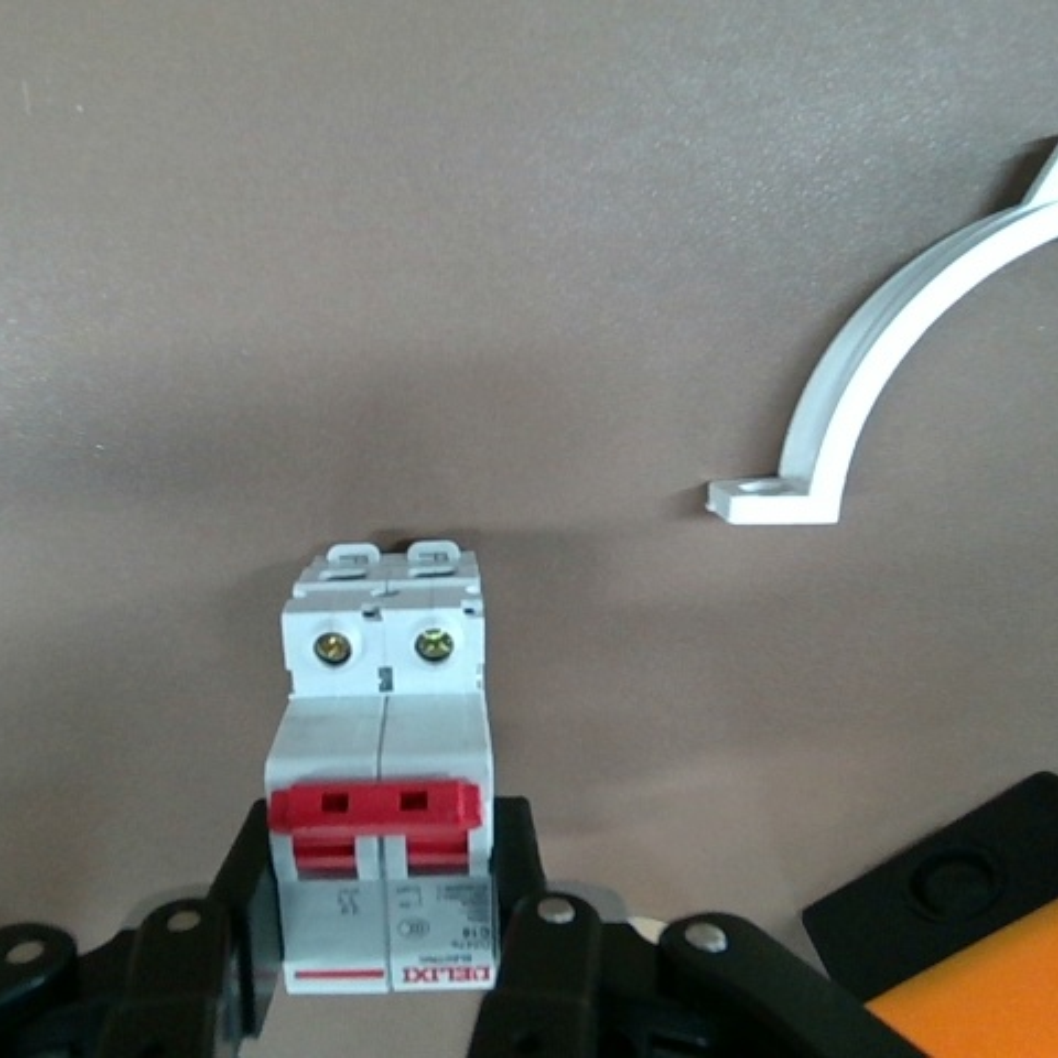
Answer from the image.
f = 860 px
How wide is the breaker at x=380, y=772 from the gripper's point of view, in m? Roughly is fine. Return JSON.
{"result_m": 0.04}
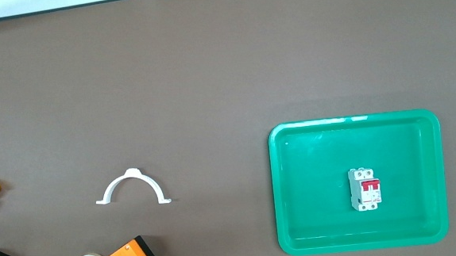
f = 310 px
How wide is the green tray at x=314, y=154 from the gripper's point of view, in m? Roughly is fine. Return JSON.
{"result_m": 0.33}
